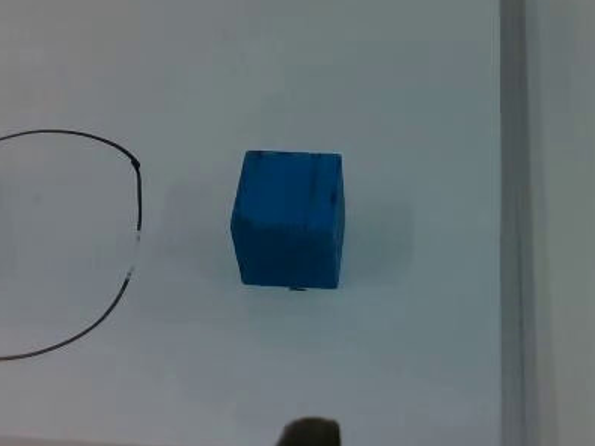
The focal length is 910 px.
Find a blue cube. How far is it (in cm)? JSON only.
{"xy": [288, 205], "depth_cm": 44.0}
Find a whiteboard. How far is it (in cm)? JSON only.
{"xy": [88, 100], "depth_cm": 57.0}
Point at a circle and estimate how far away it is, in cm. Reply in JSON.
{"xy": [21, 231], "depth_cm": 50.4}
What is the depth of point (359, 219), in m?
0.505
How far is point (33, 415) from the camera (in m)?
0.433
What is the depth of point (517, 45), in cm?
59.8
